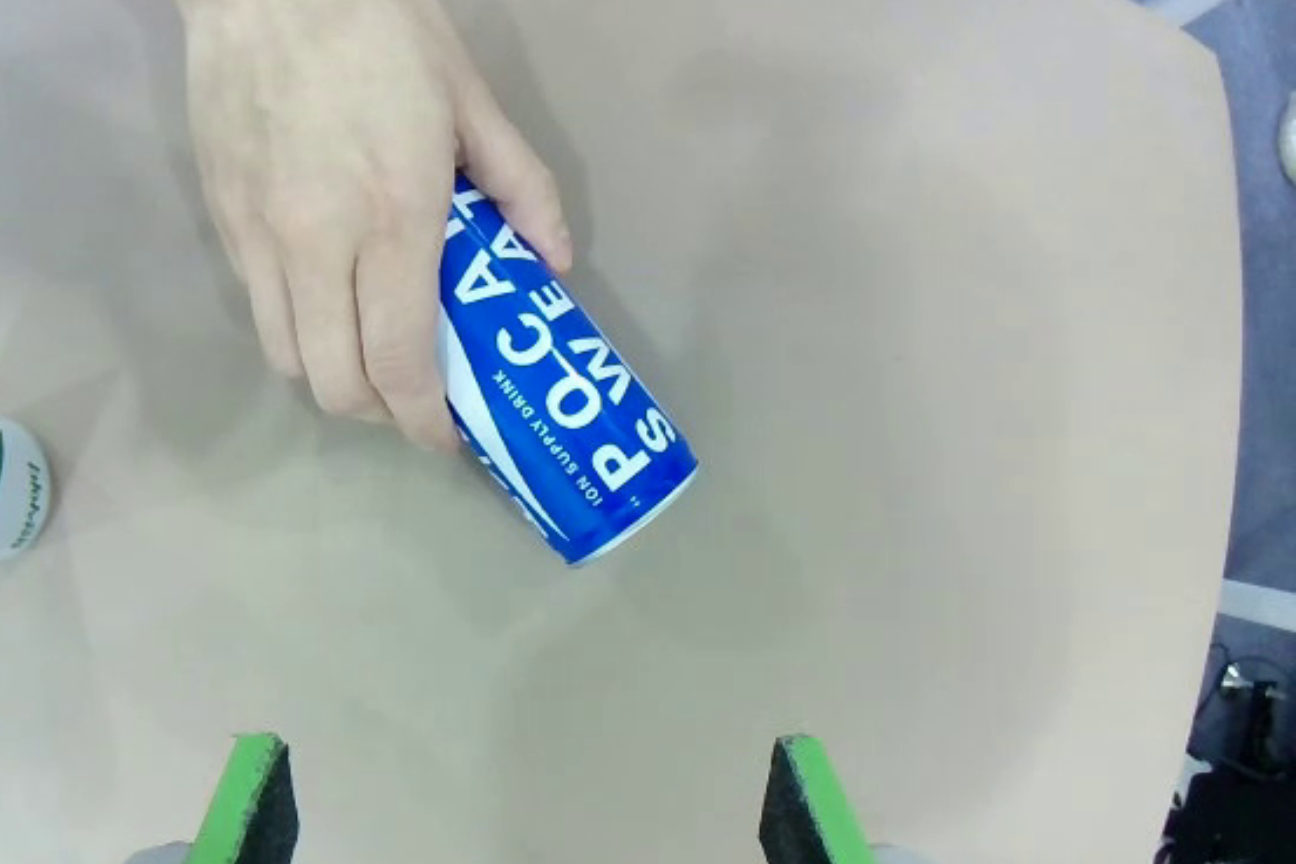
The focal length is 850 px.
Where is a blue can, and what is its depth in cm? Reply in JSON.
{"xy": [563, 424], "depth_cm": 22.8}
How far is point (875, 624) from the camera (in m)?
0.287
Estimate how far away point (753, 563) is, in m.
0.284
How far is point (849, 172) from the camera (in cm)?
27.5
